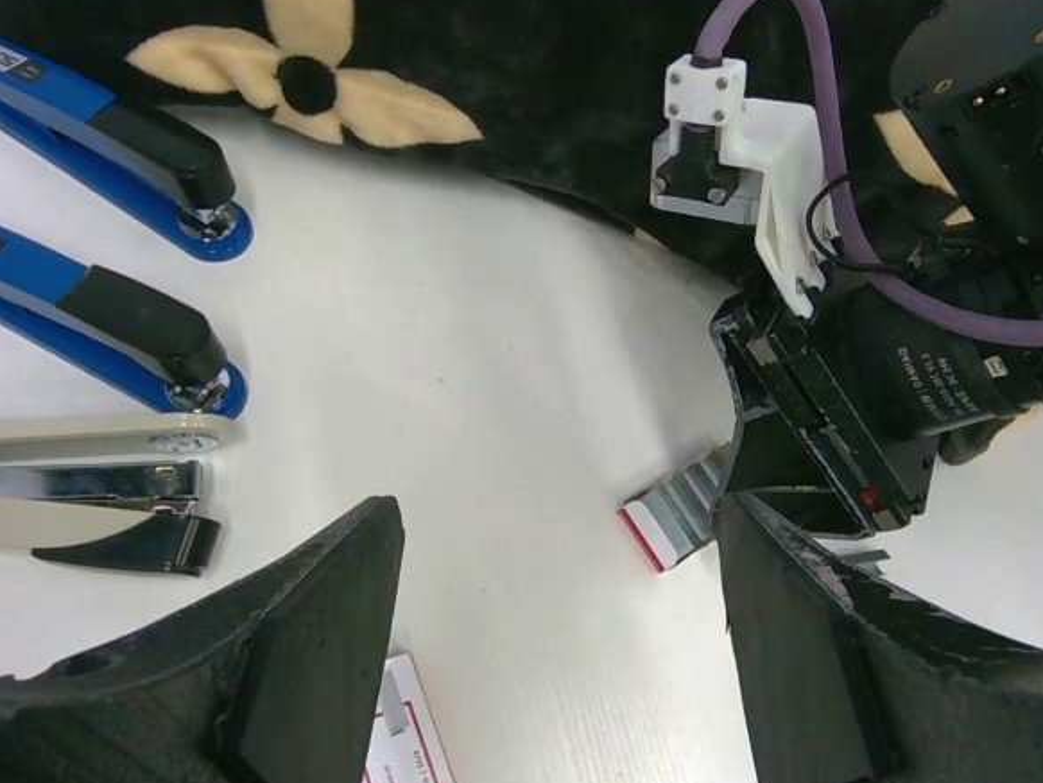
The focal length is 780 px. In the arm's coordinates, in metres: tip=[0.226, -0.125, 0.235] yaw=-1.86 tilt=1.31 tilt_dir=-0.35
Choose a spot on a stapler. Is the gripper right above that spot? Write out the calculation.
Stapler: pixel (122, 144)
Going straight down, the gripper lands at: (449, 653)
Gap right in the image ≈ -0.168 m
Gap up in the image ≈ 0.213 m
Image right, in the arm's axes = (cos(yaw), sin(yaw)) = (cos(-1.86), sin(-1.86)) = (-0.285, -0.958)
Image up, in the arm's axes = (-sin(yaw), cos(yaw)) = (0.958, -0.285)
Move = gap right × image right + gap up × image up = -0.168 × (-0.285, -0.958) + 0.213 × (0.958, -0.285) = (0.252, 0.100) m
New position = tip + move = (0.226, -0.125) + (0.252, 0.100) = (0.478, -0.025) m
Distance to move = √(0.252² + 0.100²) = 0.271 m
Lined up (within 0.02 m)? 0.271 ≥ 0.02, so no
